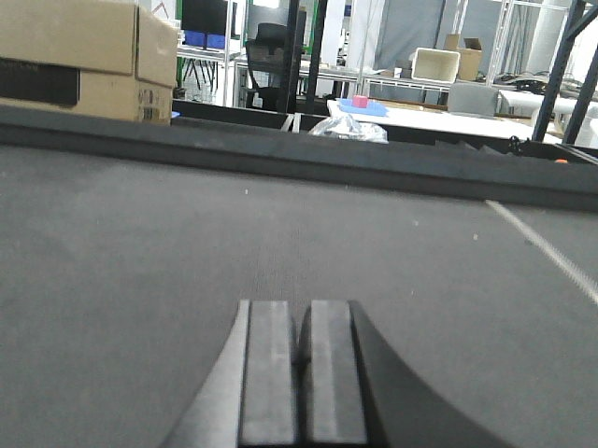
**Question:** How far does the camera sit from the point at (131, 100)? (Unit: centimetres) A rough figure will do. Return JSON.
**Answer:** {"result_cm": 90}

**Question:** distance from the point at (572, 199) to the point at (345, 190)? (Unit: centimetres) A rough figure will do. Return JSON.
**Answer:** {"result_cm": 48}

**Question:** Need depth of the point at (46, 123) from the camera. (Unit: centimetres) A rough figure will do. Return JSON.
**Answer:** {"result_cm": 89}

**Question:** How far is the point at (572, 199) from me, looking through this camera? (Unit: centimetres) A rough figure will do. Return JSON.
**Answer:** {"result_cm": 96}

